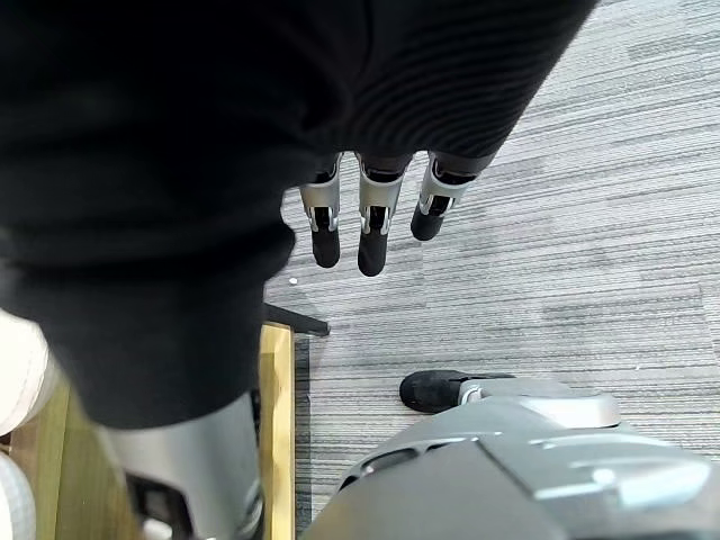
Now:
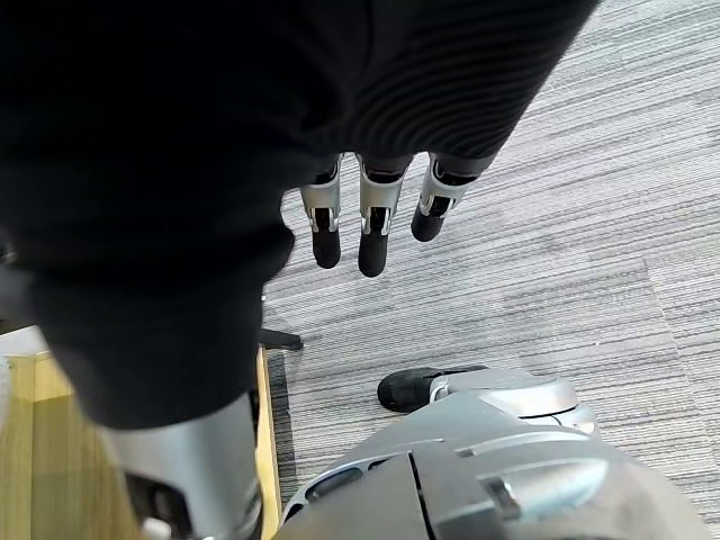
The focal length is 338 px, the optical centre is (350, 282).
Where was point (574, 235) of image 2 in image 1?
[627, 252]
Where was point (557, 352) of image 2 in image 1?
[593, 372]
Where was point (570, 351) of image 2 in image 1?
[607, 372]
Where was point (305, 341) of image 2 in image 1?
[332, 329]
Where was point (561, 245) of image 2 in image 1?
[612, 261]
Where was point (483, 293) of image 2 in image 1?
[521, 301]
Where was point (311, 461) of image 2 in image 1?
[325, 447]
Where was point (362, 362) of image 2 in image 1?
[387, 357]
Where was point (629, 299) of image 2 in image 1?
[678, 326]
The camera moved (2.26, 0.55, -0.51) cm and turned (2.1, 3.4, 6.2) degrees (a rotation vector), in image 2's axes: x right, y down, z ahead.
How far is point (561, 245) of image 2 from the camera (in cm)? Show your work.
Same point in image 1: (612, 261)
Lens distortion: small
With the camera's turn undone = (612, 261) rotated by (-2.1, -3.4, -6.2) degrees = (578, 248)
Parallax in x = 578 - 561 = 17 px
Pixels from centre = 578 - 350 = 228 px
Depth = (focal length * move right - pixels from centre * move ahead) / parallax = (338 * 2.26 - 228 * (-0.51)) / 17 = (763.88 - (-116.28)) / 17 = 880.16 / 17 = 51.8 cm
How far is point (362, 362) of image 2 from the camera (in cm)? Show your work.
Same point in image 1: (387, 357)
Lens distortion: small
With the camera's turn undone = (387, 357) rotated by (-2.1, -3.4, -6.2) degrees = (376, 366)
Parallax in x = 376 - 362 = 14 px
Pixels from centre = 376 - 350 = 26 px
Depth = (focal length * move right - pixels from centre * move ahead) / parallax = (338 * 2.26 - 26 * (-0.51)) / 14 = (763.88 - (-13.26)) / 14 = 777.14 / 14 = 55.5 cm
